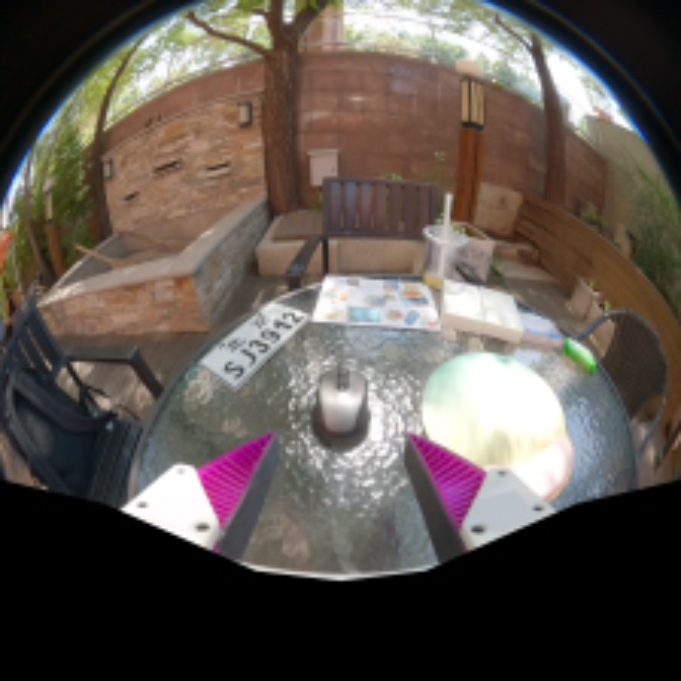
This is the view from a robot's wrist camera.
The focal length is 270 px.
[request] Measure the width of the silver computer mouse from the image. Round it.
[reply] around 5 cm
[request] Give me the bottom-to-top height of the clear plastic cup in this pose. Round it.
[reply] around 12 cm
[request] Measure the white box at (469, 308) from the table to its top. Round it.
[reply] around 3 cm
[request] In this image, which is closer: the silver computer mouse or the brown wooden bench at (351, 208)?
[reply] the silver computer mouse
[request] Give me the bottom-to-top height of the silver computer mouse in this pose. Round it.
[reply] around 4 cm
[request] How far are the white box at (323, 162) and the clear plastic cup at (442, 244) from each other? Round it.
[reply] around 280 cm
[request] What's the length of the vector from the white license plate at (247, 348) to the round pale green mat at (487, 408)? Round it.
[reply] around 34 cm
